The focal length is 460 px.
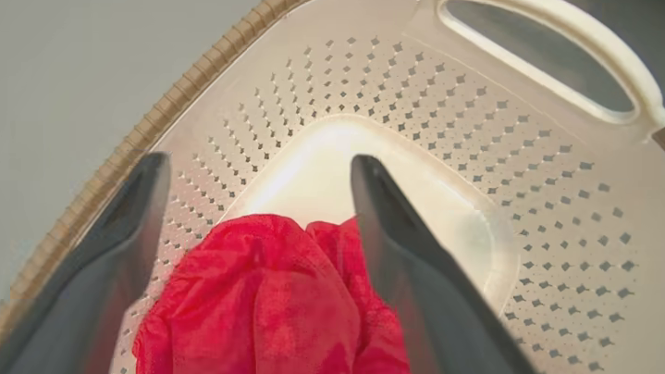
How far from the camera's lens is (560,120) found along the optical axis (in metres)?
0.247

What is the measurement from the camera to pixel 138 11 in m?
0.366

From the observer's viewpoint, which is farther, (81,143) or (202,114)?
(81,143)

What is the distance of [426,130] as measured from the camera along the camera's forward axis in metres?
0.320

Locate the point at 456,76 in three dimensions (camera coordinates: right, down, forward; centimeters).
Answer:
(6.8, -6.2, 26.2)

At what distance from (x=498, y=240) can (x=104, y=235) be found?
12.12 inches

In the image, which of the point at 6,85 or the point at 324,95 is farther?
the point at 6,85

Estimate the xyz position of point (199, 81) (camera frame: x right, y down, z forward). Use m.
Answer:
(-0.060, -0.049, 0.199)

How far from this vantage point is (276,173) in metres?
0.334

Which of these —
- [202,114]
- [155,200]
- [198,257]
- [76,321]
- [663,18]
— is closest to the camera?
[76,321]

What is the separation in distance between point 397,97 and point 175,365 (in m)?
0.216

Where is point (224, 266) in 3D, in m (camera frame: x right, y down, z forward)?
(-0.070, 0.052, 0.295)

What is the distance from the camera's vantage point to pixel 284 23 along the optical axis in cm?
21.7

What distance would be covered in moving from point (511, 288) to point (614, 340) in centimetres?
9.6

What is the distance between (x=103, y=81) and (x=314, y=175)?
0.642 feet

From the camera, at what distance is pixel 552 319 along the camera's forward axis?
0.288 metres

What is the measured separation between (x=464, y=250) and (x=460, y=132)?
3.47 inches

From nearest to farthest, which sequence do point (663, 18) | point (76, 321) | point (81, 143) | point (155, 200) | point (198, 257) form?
point (76, 321), point (155, 200), point (198, 257), point (81, 143), point (663, 18)

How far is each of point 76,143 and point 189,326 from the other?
181 mm

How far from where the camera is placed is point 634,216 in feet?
0.802

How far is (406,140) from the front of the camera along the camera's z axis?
0.341 m

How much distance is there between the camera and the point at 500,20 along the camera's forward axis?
0.387 m
